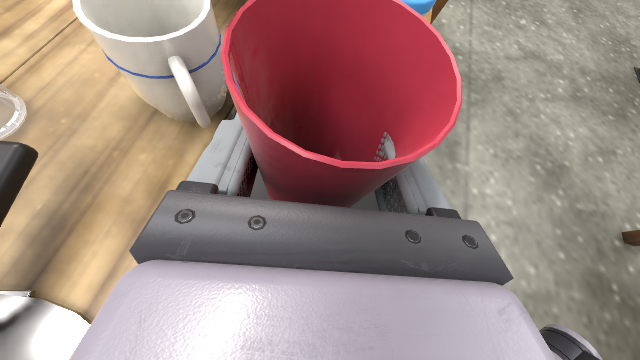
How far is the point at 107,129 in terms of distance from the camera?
0.734 ft

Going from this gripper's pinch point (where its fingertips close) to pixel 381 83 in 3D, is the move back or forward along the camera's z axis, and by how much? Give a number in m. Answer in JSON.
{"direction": "back", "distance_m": 0.026}

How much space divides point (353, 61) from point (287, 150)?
84 millimetres

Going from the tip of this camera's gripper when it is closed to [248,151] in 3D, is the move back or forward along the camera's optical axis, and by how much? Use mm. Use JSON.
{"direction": "back", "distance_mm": 49}

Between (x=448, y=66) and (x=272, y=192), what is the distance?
9.8cm

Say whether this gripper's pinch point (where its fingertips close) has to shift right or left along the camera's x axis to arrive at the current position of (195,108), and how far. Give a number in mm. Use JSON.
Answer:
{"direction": "left", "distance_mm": 92}

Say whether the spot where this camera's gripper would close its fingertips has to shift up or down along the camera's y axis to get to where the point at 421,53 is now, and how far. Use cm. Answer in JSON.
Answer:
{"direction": "up", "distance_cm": 2.0}

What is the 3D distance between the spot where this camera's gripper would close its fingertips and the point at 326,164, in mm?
91

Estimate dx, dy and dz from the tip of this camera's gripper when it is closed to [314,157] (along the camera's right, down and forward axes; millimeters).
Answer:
(-1, 27, -87)

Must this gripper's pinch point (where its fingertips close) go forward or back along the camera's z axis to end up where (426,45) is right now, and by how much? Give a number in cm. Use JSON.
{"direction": "back", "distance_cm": 5.4}

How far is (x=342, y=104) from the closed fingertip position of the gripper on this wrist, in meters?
0.021

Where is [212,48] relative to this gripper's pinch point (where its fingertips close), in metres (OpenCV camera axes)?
(-0.085, -0.071, 0.037)

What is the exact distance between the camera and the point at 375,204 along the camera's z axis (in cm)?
22.8

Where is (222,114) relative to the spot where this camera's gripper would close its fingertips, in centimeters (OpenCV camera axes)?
(-10.2, -3.6, 9.9)

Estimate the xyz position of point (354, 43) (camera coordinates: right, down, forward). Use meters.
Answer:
(0.017, -0.067, 0.116)

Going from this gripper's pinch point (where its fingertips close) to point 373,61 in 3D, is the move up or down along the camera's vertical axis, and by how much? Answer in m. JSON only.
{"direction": "up", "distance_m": 0.027}

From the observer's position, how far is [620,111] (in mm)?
1631

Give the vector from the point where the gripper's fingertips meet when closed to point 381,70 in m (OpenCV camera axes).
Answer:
(0.031, -0.022, -0.031)

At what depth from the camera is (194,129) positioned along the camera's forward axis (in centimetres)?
23.7

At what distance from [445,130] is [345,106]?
0.283 ft
